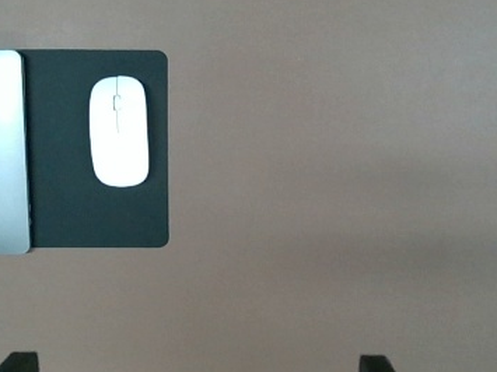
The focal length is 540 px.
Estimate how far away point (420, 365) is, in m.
0.614
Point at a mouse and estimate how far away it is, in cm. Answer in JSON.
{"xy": [118, 102], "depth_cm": 55.4}
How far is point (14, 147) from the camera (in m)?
0.559
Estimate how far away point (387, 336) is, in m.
0.608
